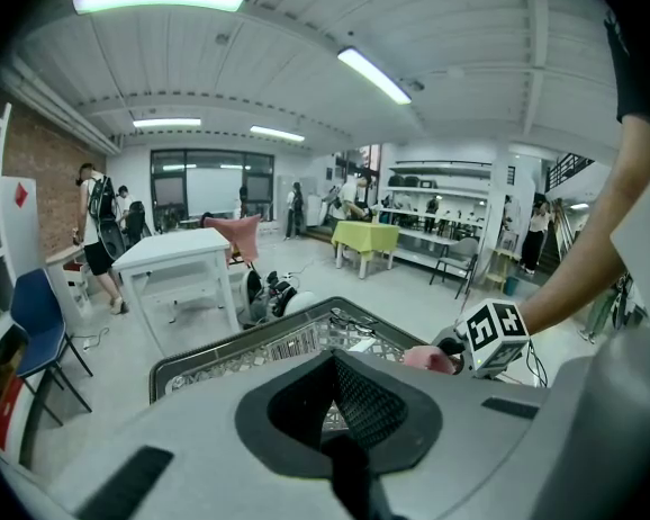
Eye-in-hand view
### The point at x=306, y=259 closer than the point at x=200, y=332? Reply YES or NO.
NO.

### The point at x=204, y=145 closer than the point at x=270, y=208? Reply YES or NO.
YES.

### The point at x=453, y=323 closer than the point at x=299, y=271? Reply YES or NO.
YES.

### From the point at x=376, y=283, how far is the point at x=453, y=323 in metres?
About 1.10 m.

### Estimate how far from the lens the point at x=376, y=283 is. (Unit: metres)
About 2.27 m.

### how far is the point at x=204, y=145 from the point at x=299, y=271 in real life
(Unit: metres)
About 4.35 m.

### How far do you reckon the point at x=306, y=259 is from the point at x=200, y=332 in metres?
About 2.10 m.

